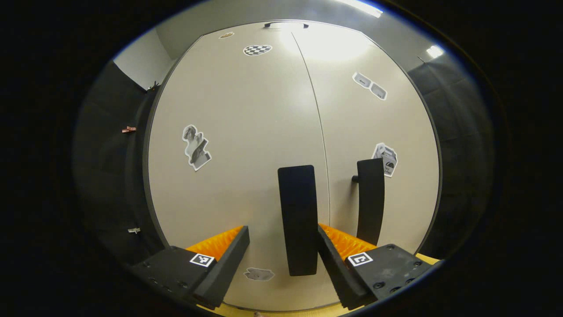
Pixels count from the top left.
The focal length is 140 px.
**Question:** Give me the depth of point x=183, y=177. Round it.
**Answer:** 6 in

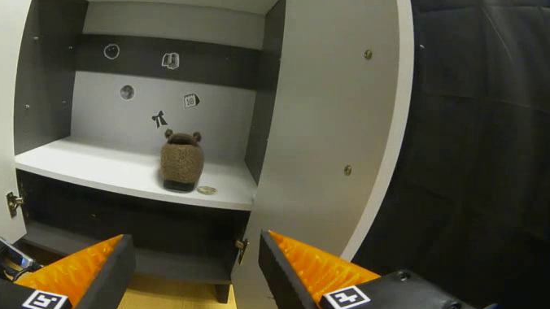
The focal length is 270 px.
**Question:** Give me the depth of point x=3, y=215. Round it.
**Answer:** 10 in

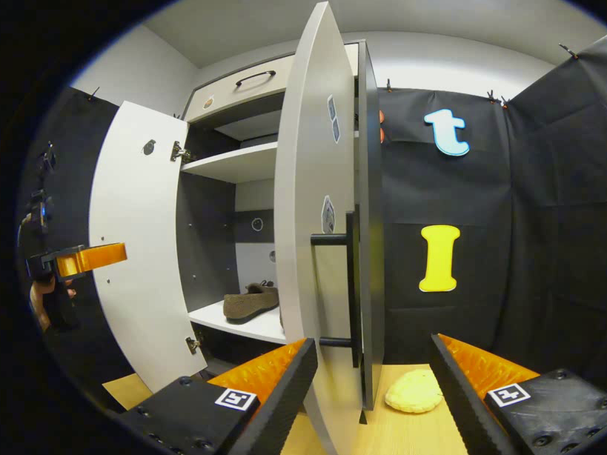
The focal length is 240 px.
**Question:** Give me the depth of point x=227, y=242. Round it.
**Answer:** 31 in

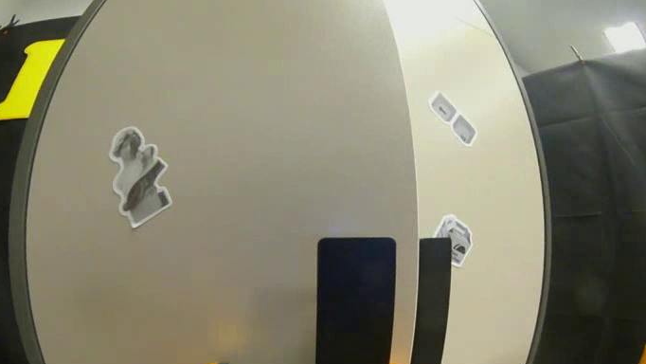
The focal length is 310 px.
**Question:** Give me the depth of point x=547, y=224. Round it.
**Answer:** 12 in

